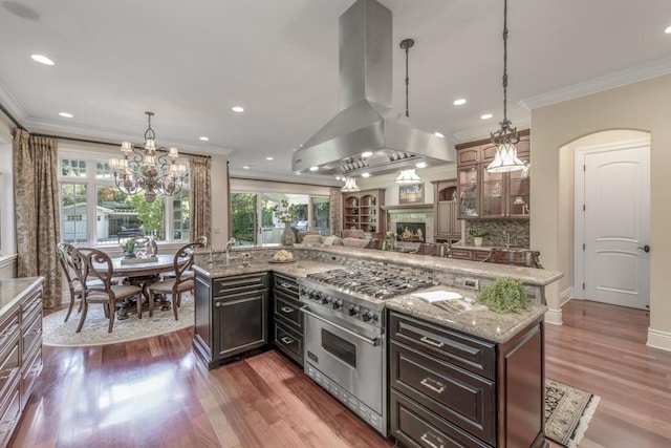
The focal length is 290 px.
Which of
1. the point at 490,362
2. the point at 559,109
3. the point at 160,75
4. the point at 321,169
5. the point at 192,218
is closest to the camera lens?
the point at 490,362

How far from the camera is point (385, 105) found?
7.11 ft

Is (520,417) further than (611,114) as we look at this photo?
No

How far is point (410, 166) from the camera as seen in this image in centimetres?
225

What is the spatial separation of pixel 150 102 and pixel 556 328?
19.8 ft

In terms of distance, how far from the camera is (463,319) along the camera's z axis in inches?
60.0

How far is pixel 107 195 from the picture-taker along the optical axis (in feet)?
17.9

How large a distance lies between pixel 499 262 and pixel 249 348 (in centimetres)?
260

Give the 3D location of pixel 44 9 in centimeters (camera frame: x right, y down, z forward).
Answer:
(-214, -157, 212)

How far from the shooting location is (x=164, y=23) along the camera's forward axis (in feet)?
7.50

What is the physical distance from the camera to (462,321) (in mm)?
1493

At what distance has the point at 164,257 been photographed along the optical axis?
4773mm

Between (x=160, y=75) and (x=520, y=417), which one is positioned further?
(x=160, y=75)

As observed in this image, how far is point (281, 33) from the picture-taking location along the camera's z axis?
2412 millimetres

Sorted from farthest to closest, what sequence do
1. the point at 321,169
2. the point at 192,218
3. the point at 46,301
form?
the point at 192,218 > the point at 46,301 > the point at 321,169

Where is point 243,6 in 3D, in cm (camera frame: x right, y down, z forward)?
(-67, -159, 211)

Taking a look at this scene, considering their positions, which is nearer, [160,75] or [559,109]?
[160,75]

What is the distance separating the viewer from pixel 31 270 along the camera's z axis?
444 cm

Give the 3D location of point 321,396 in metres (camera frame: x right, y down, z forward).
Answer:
(-0.12, 1.40, 2.36)

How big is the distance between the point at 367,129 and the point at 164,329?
3.65 m

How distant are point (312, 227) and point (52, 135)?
7.17m

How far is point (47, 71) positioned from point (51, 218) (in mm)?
2674

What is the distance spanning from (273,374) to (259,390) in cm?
27
